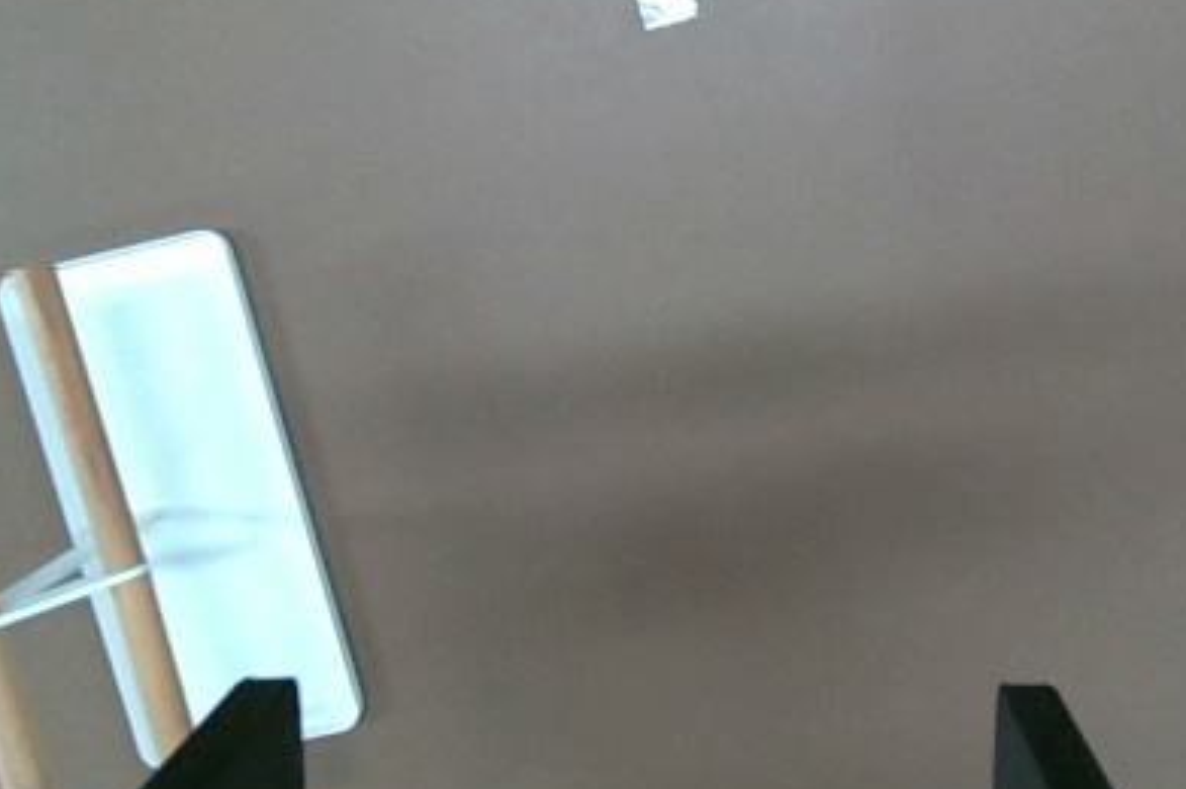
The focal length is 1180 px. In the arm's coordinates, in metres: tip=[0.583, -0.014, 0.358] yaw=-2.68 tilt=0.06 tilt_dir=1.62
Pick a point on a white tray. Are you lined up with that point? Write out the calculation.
White tray: at (162, 317)
Where the gripper would land: (725, 284)
Gap right in the image ≈ -0.255 m
Gap up in the image ≈ -0.010 m
Image right, in the arm's axes = (cos(yaw), sin(yaw)) = (cos(-2.68), sin(-2.68)) = (-0.895, -0.445)
Image up, in the arm's axes = (-sin(yaw), cos(yaw)) = (0.445, -0.895)
Move = gap right × image right + gap up × image up = -0.255 × (-0.895, -0.445) + (-0.010) × (0.445, -0.895) = (0.224, 0.122) m
Goal = tip + move = (0.583, -0.014) + (0.224, 0.122) = (0.807, 0.108) m
Length of the move = √(0.224² + 0.122²) = 0.255 m
Lined up (within 0.02 m)? 0.255 ≥ 0.02, so no
